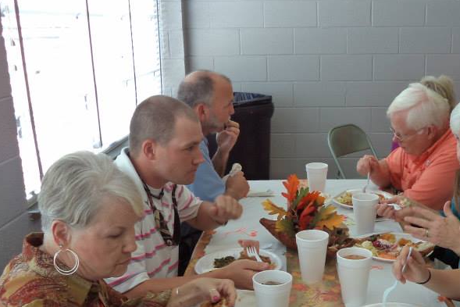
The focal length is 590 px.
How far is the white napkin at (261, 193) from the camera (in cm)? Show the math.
Opposite edges: (247, 194), (274, 193)
Real size: about 13.1 cm
Apparent size = sqrt((274 - 247)^2 + (194 - 193)^2) = 27 px
Distance = focal length * real size / apparent size = 590 * 13.1 / 27 = 286.3 cm
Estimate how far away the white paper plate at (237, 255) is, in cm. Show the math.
Opposite edges: (194, 265), (284, 260)
Real size: about 30.0 cm
Apparent size = sqrt((284 - 194)^2 + (265 - 260)^2) = 90 px
Distance = focal length * real size / apparent size = 590 * 30.0 / 90 = 196.7 cm
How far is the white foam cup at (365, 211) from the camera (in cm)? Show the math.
Opposite edges: (365, 192), (365, 235)
Real size: about 16.2 cm
Apparent size = 235 - 192 = 43 px
Distance = focal length * real size / apparent size = 590 * 16.2 / 43 = 222.3 cm
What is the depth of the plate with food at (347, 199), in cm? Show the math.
Opposite edges: (334, 202), (383, 191)
Real size: about 23.0 cm
Apparent size = sqrt((383 - 334)^2 + (202 - 191)^2) = 50 px
Distance = focal length * real size / apparent size = 590 * 23.0 / 50 = 271.4 cm
